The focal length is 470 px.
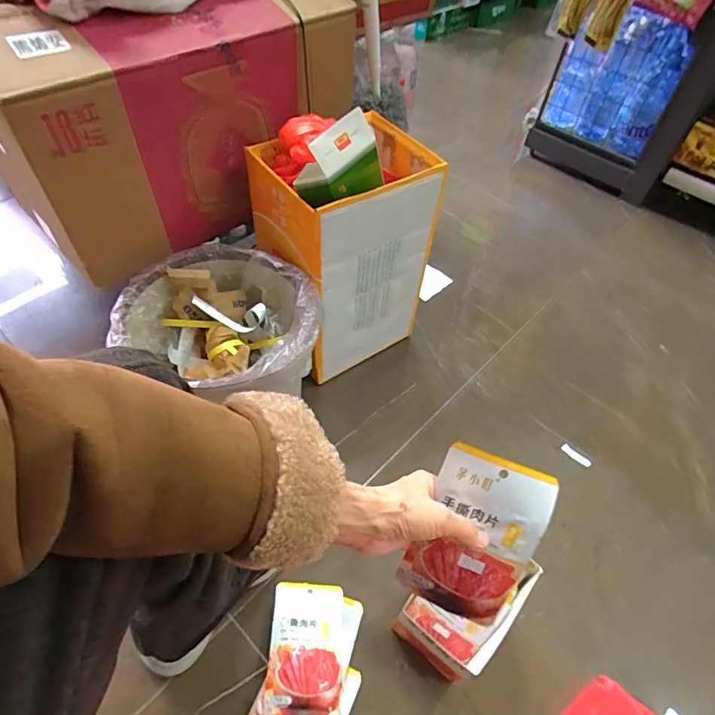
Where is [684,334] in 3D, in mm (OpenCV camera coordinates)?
(728, -51, 1050)

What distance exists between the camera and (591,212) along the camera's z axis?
1285mm

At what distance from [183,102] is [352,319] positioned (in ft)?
1.34

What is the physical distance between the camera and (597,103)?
48.54 inches

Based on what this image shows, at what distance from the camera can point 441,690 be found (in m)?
0.63

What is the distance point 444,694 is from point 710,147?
129.6cm

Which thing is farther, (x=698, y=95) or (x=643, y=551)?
(x=698, y=95)

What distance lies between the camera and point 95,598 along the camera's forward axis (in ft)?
1.10

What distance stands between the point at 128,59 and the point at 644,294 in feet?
3.70

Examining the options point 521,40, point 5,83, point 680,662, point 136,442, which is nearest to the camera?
point 136,442

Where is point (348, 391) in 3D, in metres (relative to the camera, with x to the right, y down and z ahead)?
(-0.020, 0.072, 0.987)

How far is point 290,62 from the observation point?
68.5 cm

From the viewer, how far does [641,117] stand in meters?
1.18

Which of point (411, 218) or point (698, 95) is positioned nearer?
point (411, 218)

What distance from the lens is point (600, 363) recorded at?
1025 mm

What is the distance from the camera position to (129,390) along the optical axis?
288 mm

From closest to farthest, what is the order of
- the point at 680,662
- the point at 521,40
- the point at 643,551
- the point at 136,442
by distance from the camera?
1. the point at 136,442
2. the point at 680,662
3. the point at 643,551
4. the point at 521,40

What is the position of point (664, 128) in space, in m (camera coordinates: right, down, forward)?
(0.741, -0.552, 1.136)

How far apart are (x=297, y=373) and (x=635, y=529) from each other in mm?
622

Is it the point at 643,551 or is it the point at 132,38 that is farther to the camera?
the point at 643,551

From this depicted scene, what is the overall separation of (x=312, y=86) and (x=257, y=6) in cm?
13.0

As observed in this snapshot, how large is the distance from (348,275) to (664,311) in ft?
2.65

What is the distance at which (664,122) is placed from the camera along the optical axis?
113.4cm
